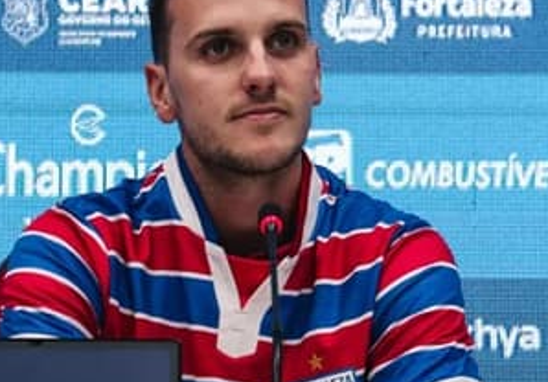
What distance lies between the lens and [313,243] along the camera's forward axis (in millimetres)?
5078

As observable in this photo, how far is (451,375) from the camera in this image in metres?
4.85

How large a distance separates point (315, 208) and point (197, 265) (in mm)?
209

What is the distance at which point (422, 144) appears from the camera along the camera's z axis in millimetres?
6136

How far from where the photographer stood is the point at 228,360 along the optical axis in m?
4.93

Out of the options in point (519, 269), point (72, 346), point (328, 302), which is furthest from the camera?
point (519, 269)

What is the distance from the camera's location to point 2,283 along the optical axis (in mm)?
5008

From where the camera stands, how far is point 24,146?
612cm

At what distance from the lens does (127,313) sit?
5.00 meters

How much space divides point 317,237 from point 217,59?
0.36 metres

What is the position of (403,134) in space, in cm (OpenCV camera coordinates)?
(22, -9, 614)

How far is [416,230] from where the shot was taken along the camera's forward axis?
5.22 m

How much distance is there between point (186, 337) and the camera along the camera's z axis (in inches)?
196

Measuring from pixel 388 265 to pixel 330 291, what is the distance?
13 centimetres

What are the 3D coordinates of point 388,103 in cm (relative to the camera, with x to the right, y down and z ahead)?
(19, -15, 618)

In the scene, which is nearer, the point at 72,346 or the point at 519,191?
the point at 72,346

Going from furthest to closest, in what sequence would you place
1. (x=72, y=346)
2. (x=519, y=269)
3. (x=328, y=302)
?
(x=519, y=269)
(x=328, y=302)
(x=72, y=346)

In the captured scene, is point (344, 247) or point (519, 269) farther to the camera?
point (519, 269)

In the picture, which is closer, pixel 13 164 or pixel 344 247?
pixel 344 247

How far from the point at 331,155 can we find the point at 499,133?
0.29 m

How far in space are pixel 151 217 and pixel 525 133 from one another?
1.16 metres

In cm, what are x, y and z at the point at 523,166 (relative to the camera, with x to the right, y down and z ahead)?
(42, -4, 611)

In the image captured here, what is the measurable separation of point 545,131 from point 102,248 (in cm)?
133
